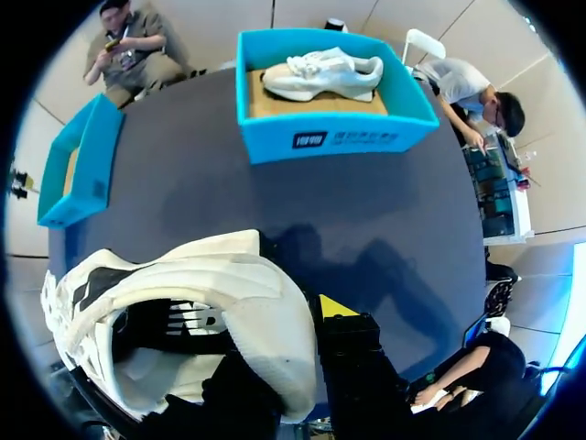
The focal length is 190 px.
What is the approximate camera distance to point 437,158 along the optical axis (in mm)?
440

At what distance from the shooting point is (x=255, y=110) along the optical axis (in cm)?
36.3

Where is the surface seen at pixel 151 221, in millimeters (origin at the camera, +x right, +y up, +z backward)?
(-324, 9, -310)

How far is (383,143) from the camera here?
13.91 inches

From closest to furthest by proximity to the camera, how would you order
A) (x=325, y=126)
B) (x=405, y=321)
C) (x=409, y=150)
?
1. (x=325, y=126)
2. (x=405, y=321)
3. (x=409, y=150)

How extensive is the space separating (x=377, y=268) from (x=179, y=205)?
422 mm

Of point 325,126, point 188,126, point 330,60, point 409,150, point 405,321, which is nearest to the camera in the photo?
point 325,126

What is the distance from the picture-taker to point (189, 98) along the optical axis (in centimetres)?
34.7

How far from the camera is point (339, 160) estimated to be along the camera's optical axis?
38.5 centimetres

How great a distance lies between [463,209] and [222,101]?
728 millimetres

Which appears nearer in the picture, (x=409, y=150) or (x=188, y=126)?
(x=188, y=126)

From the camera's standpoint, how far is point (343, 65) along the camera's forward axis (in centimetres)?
28.5

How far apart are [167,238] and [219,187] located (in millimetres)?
152

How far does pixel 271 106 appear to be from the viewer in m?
0.37

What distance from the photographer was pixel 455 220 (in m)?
0.43

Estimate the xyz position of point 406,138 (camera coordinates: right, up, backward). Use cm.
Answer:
(21.3, 18.2, -33.8)

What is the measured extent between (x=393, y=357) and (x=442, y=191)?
456mm

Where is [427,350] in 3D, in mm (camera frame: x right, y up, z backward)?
(340, -351, -376)

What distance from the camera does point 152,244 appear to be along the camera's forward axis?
305 mm

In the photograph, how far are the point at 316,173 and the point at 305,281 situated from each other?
21.0cm

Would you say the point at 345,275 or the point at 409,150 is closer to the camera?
the point at 345,275

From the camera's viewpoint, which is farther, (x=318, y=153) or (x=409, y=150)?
(x=409, y=150)

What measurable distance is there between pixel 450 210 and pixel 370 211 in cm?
27.2
